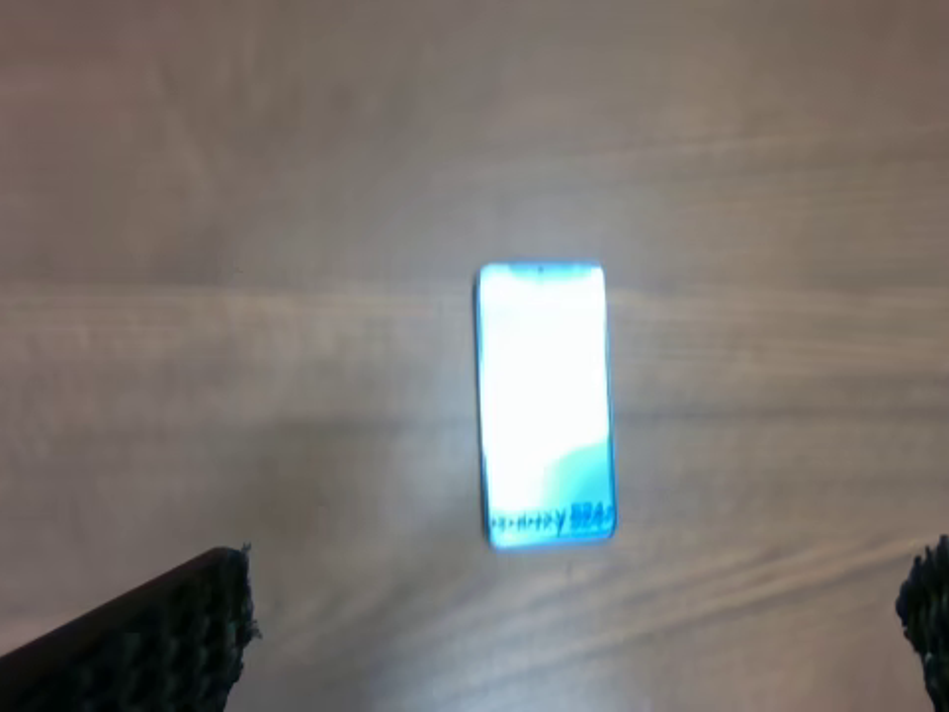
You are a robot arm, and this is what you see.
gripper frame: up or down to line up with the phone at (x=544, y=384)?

Down

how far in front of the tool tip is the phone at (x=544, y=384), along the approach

Approximately 26.2 centimeters

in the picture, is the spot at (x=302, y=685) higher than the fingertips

No

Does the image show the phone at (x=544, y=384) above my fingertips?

Yes

